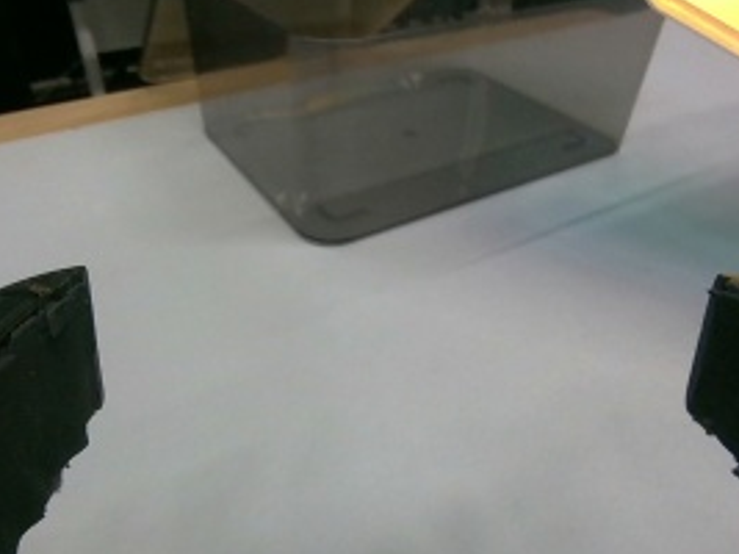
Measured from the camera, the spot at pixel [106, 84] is 160.7 centimetres away.
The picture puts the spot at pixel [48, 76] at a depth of 151.9 centimetres.
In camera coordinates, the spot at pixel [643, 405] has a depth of 22.5 centimetres.
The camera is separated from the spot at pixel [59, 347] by 7.6 centimetres.
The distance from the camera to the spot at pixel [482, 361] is 23.8 centimetres.
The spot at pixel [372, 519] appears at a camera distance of 18.5 centimetres.
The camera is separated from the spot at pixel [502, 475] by 19.9 centimetres.
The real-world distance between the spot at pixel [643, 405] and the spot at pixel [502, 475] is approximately 6.5 centimetres.
